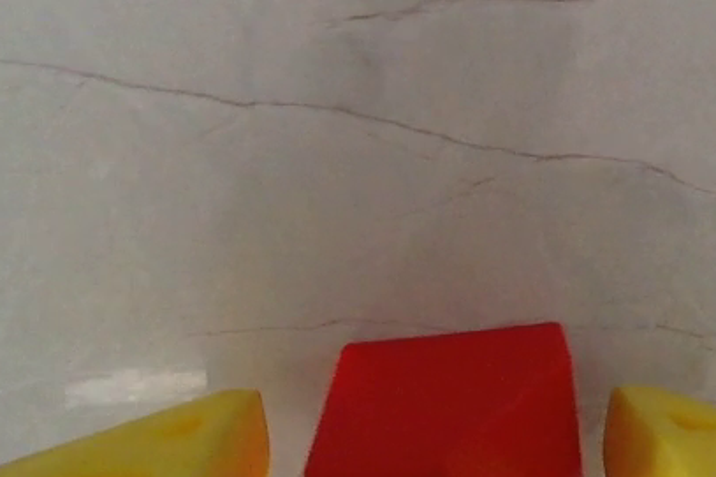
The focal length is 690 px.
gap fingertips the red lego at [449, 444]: 2.1 cm
